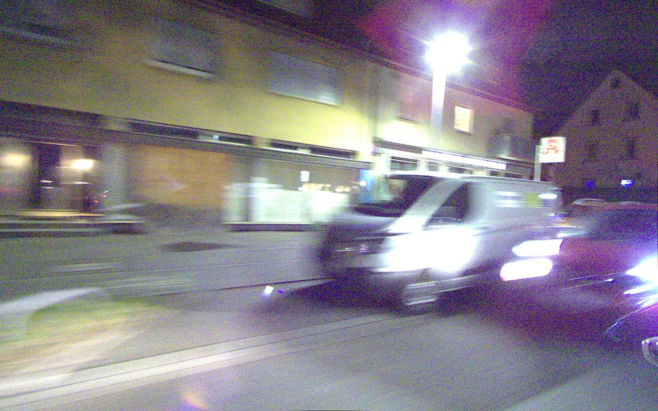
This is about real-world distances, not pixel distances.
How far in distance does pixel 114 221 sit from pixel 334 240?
7604mm

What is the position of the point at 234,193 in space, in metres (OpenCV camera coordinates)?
(-3.46, -0.48, 12.00)

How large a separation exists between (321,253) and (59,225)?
310 inches

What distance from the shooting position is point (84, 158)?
1607 centimetres

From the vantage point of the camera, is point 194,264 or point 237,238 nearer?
point 194,264

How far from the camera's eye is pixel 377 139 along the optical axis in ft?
47.2

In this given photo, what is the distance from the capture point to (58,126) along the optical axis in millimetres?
8585

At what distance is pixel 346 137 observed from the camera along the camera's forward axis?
1385 cm

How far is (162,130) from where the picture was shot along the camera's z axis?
11909mm

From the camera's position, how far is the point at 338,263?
4.85 metres

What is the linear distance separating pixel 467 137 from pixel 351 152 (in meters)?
7.17

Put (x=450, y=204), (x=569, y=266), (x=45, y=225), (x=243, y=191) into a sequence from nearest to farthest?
(x=569, y=266), (x=450, y=204), (x=45, y=225), (x=243, y=191)

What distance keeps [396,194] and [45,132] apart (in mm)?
9213

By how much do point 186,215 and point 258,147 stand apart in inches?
123

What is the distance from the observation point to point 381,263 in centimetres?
425

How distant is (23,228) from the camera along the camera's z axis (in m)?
8.33

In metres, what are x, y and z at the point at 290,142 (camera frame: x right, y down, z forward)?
(-1.56, -2.41, 12.85)

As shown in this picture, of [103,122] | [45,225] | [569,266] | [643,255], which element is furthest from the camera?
[103,122]

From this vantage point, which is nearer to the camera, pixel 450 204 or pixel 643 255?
pixel 643 255

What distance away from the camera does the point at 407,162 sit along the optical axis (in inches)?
638

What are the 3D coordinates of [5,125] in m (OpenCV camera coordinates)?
(-7.83, -1.91, 8.10)

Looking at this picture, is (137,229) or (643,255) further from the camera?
(137,229)

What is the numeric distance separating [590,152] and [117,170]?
35937 mm
